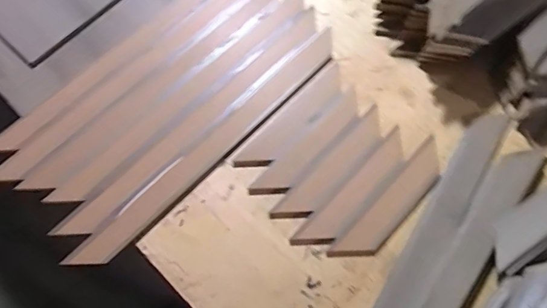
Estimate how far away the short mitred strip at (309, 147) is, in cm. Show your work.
Endpoints: (354, 89), (256, 194)
Real span ≈ 20.9 cm
Span in the image = √((354 − 256)² + (194 − 89)²) = 144 px
Focal length ≈ 420 px
Distance = focal length × real span ÷ span in the image = 420 × 20.9 ÷ 144 = 61.0 cm
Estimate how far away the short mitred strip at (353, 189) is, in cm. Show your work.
Endpoints: (399, 132), (293, 245)
Real span ≈ 21.6 cm
Span in the image = √((399 − 293)² + (245 − 132)²) = 155 px
Distance = focal length × real span ÷ span in the image = 420 × 21.6 ÷ 155 = 58.5 cm
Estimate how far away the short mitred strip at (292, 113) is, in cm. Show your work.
Endpoints: (338, 64), (236, 166)
Real span ≈ 21.7 cm
Span in the image = √((338 − 236)² + (166 − 64)²) = 144 px
Distance = focal length × real span ÷ span in the image = 420 × 21.7 ÷ 144 = 63.3 cm
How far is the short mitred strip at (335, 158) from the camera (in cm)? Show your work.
Endpoints: (377, 109), (270, 218)
Real span ≈ 21.8 cm
Span in the image = √((377 − 270)² + (218 − 109)²) = 153 px
Distance = focal length × real span ÷ span in the image = 420 × 21.8 ÷ 153 = 59.8 cm
